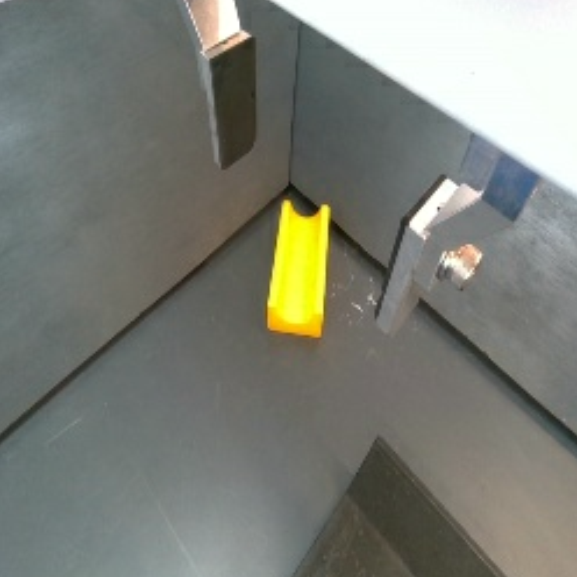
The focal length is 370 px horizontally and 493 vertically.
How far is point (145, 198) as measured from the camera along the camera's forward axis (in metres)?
0.326

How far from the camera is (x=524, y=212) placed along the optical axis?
300mm

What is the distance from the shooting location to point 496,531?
0.843ft

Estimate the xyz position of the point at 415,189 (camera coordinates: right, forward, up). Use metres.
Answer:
(0.118, 0.342, 0.069)

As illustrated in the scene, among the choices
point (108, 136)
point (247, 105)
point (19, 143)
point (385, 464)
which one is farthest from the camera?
point (108, 136)

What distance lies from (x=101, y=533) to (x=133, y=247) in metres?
0.173

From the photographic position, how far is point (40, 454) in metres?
0.276

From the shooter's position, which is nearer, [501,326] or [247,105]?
[247,105]

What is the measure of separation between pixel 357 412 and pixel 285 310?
0.090 metres

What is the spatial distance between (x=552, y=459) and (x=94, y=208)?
399 millimetres

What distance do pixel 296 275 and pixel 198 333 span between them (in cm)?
10.0

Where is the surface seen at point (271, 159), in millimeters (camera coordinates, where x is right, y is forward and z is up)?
(-19, 395, 105)

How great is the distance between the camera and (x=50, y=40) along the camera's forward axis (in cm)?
28.5

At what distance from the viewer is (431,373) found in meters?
0.314

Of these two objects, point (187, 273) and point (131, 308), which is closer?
point (131, 308)

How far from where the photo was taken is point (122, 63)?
313 millimetres

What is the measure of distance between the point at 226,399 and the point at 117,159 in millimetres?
182

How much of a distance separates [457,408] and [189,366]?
226 mm

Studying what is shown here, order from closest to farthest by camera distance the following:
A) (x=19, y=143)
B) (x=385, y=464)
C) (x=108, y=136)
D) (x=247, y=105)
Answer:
(x=247, y=105) < (x=385, y=464) < (x=19, y=143) < (x=108, y=136)

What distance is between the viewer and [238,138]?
146 mm

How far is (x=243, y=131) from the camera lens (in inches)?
5.74

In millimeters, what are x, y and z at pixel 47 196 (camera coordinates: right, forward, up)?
(-193, 287, 55)

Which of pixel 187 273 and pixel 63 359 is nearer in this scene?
pixel 63 359
